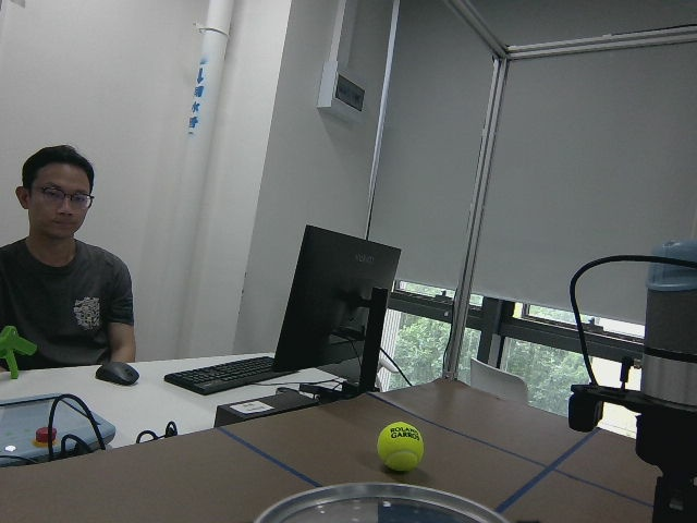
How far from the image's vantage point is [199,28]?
8.391 feet

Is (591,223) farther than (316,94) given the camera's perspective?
No

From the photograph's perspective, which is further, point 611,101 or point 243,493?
point 611,101

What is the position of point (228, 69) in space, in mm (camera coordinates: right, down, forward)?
(-622, -1005, 2611)

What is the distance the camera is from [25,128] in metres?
2.206

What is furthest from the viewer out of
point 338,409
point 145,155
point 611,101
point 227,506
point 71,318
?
point 145,155

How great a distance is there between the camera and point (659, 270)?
47.0 cm

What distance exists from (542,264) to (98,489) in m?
2.384

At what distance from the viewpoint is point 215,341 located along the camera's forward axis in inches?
99.08

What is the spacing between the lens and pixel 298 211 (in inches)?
105.52

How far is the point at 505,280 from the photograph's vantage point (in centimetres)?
266.0

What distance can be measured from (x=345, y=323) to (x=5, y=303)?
96.2 centimetres

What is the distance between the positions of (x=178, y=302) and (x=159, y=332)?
0.592ft

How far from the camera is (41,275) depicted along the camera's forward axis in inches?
58.01

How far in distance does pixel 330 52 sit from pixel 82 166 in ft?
5.311

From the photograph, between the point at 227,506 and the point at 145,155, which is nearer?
the point at 227,506

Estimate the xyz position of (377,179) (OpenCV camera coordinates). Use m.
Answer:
(0.179, -0.524, 3.136)

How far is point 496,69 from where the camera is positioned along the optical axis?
139.7cm

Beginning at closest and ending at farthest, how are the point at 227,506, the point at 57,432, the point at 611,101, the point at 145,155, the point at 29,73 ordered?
1. the point at 227,506
2. the point at 57,432
3. the point at 29,73
4. the point at 611,101
5. the point at 145,155

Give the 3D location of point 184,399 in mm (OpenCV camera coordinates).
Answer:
(-388, 321, 1196)

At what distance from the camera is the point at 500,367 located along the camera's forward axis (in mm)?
2823

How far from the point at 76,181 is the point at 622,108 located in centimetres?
234.8

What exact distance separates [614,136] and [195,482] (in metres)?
2.481
